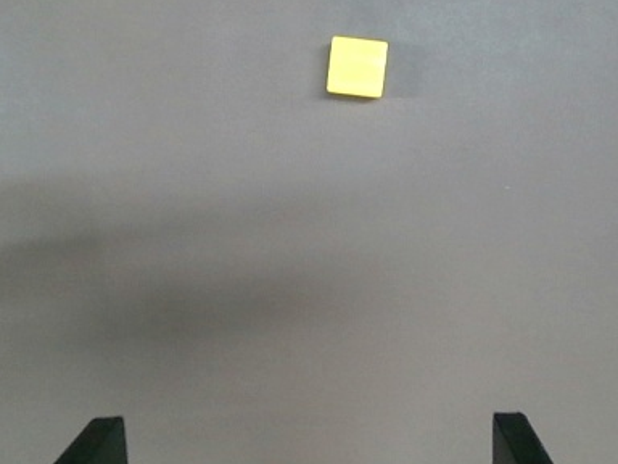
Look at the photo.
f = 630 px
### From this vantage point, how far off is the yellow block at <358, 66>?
21.8 inches

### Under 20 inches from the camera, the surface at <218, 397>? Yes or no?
No

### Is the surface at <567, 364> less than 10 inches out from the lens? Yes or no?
No

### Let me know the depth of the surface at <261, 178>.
24.4 inches

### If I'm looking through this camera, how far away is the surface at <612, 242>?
23.9 inches

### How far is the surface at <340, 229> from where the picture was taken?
24.6 inches

